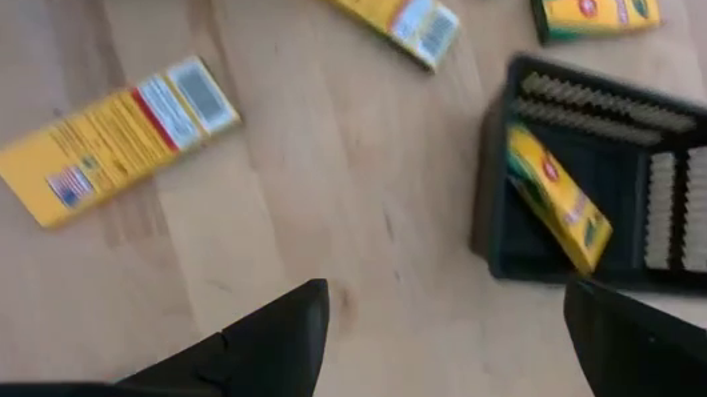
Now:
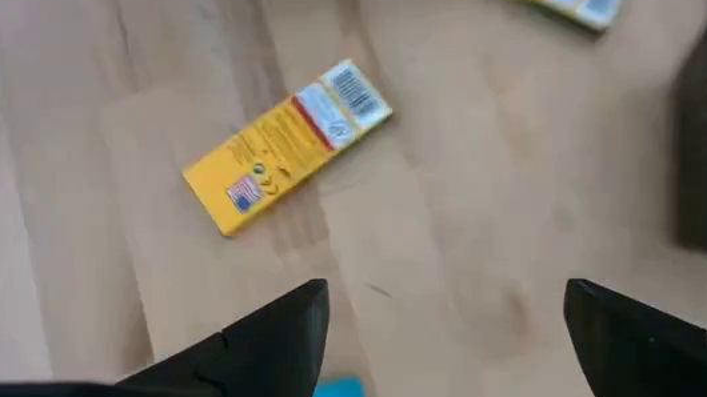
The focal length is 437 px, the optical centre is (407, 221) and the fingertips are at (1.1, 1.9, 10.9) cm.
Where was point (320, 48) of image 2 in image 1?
[166, 38]
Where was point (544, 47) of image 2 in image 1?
[386, 74]
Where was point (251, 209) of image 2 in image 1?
[79, 203]
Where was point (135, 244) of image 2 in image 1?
out of view
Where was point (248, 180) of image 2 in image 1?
[76, 172]
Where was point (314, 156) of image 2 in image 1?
[155, 154]
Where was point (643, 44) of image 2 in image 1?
[463, 85]
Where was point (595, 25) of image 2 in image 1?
[428, 63]
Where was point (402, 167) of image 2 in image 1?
[247, 170]
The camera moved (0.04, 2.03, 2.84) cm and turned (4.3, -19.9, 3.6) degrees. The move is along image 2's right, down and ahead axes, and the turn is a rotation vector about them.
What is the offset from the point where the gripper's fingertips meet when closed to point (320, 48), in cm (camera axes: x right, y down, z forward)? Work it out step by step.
Same point in image 1: (166, 38)
Lens distortion: small
With the camera's turn undone = (166, 38) rotated by (-4.3, 19.9, -3.6) degrees = (333, 103)
Disparity in y = 103 − 48 = 55 px
Pixels from centre = 103 − 221 = -118 px
Depth = (focal length × move down − pixels from centre × move ahead) / disparity = (437 × 2.03 − (-118) × 2.84) / 55 = (887.11 − (-335.12)) / 55 = 1222.23 / 55 = 22.2 cm
Right of the camera = (x − centre x) × depth / focal length = (320 − 407) × 22.2 / 437 = -4.4 cm
Down from the camera = (y − centre y) × depth / focal length = (48 − 221) × 22.2 / 437 = -8.8 cm
Offset = (right, down, depth) − fingertips = (-4.4, -8.8, 22.2) − (1.1, 1.9, 10.9) = (-5.5, -10.7, 11.3) cm
Between the fingers? no
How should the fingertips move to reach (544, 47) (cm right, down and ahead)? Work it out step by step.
Same point in image 1: (386, 74)
Lens distortion: small
With the camera's turn undone = (386, 74) rotated by (-4.3, 19.9, -3.6) degrees = (532, 101)
Disparity in y = 101 − 47 = 54 px
Pixels from centre = 101 − 221 = -120 px
Depth = (focal length × move down − pixels from centre × move ahead) / disparity = (437 × 2.03 − (-120) × 2.84) / 54 = (887.11 − (-340.8)) / 54 = 1227.91 / 54 = 22.7 cm
Right of the camera = (x − centre x) × depth / focal length = (544 − 407) × 22.7 / 437 = 7.1 cm
Down from the camera = (y − centre y) × depth / focal length = (47 − 221) × 22.7 / 437 = -9.0 cm
Offset = (right, down, depth) − fingertips = (7.1, -9.0, 22.7) − (1.1, 1.9, 10.9) = (6.0, -10.9, 11.8) cm
Between the fingers? no
